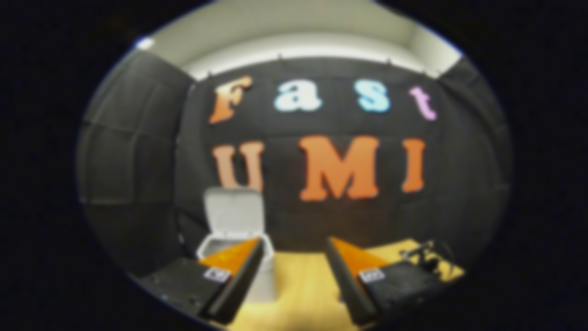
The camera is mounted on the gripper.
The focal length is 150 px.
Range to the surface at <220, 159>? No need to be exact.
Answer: 76 centimeters.
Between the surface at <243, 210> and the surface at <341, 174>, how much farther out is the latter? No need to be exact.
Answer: 17 centimeters.
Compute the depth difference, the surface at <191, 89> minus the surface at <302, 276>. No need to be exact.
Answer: 32 centimeters.
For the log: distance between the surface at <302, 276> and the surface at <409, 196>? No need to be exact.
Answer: 70 centimeters.
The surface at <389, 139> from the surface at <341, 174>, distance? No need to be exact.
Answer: 32 centimeters.
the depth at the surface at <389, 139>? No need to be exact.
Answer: 60 centimeters.
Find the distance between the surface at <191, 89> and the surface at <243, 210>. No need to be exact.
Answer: 118 centimeters.
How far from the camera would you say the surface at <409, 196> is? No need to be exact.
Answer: 58 centimeters.
